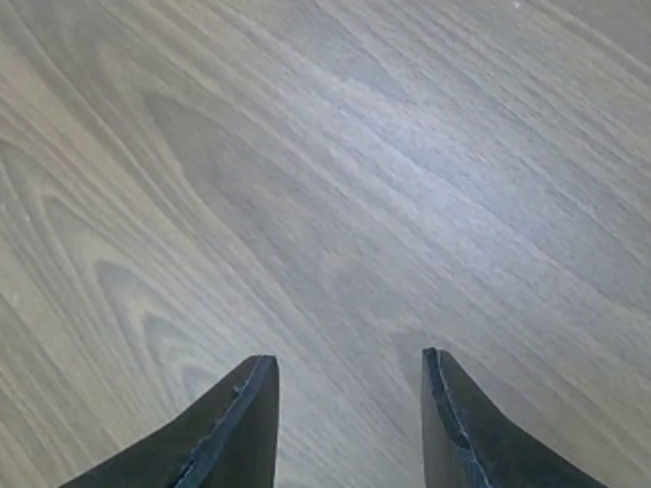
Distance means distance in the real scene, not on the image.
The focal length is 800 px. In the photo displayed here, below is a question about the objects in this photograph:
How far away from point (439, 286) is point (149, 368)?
123 millimetres

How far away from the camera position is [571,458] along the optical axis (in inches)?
9.89

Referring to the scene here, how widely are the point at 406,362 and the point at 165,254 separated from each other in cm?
11.4

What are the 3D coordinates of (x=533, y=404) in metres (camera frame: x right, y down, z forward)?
(0.069, 0.054, 0.260)

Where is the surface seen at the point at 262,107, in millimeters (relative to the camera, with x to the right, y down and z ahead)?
(-25, -56, 329)

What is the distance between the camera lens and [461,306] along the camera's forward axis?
0.910 ft

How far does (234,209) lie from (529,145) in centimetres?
11.9

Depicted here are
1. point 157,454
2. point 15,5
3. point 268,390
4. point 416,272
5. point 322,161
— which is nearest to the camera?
point 157,454

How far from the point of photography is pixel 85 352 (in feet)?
1.104

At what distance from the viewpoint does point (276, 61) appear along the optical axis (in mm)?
331

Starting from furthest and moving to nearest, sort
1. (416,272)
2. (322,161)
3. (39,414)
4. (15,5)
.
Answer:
(15,5) → (39,414) → (322,161) → (416,272)

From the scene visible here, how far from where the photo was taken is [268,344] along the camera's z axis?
0.304m

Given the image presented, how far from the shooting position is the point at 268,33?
336mm

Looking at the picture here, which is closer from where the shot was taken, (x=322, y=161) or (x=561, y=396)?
(x=561, y=396)

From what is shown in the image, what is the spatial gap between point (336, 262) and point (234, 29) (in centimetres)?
11.5

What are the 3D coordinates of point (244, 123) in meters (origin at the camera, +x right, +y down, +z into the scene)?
(-0.033, -0.049, 0.331)

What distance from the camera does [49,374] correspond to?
0.341 m

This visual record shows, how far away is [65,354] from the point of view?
1.117 ft

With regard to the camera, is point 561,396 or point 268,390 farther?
point 561,396

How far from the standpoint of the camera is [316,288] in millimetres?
301

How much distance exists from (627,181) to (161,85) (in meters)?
0.200

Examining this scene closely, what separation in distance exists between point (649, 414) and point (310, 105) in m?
0.172
